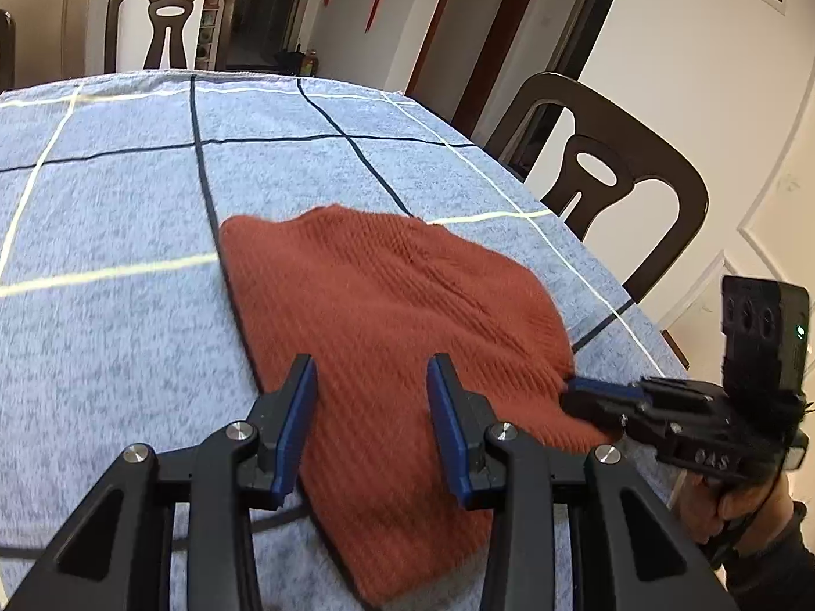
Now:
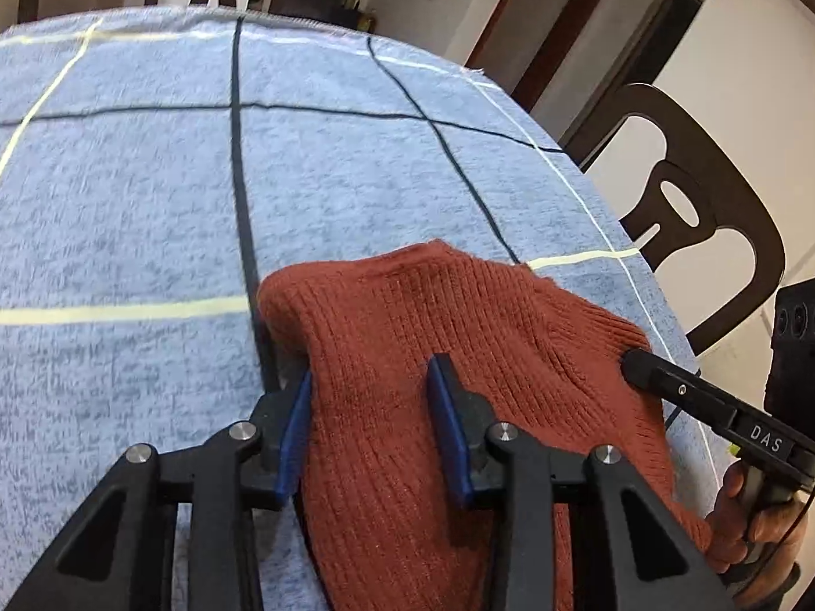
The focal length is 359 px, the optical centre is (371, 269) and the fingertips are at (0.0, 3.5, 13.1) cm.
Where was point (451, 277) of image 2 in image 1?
[341, 224]
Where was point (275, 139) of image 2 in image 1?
[229, 162]
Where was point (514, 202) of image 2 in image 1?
[419, 185]
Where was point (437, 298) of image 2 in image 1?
[331, 237]
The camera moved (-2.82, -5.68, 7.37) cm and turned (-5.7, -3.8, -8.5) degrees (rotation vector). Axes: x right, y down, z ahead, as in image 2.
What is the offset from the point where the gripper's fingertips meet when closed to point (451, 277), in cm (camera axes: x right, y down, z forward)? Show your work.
Match in image 1: (341, 224)
Lens distortion: small
Corrected for the turn = (341, 224) rotated by (5.7, 3.8, 8.5) degrees = (374, 185)
Parallax in y = 185 - 277 = -92 px
Pixels from centre = 185 - 269 = -84 px
Depth = (focal length * move down - pixels from centre * move ahead) / parallax = (359 * (-5.68) - (-84) * 7.37) / (-92) = (-2039.12 - (-619.08)) / (-92) = -1420.04 / (-92) = 15.4 cm
Right of the camera = (x - centre x) * depth / focal length = (451 - 371) * 15.4 / 359 = 3.4 cm
Down from the camera = (y - centre y) * depth / focal length = (277 - 269) * 15.4 / 359 = 0.3 cm
From the fingertips = (right, down, depth) - fingertips = (3.4, 0.3, 15.4) - (0.0, 3.5, 13.1) = (3.4, -3.2, 2.3) cm
Between the fingers? no
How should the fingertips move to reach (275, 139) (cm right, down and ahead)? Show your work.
Match in image 1: (229, 162)
Lens distortion: too large to triangulate
Estimated depth: about 21.2 cm
Right of the camera: about -6.1 cm
Down from the camera: about -8.3 cm
From the fingertips = (right, down, depth) - fingertips = (-6.1, -8.3, 21.2) - (0.0, 3.5, 13.1) = (-6.1, -11.8, 8.1) cm
Between the fingers? no
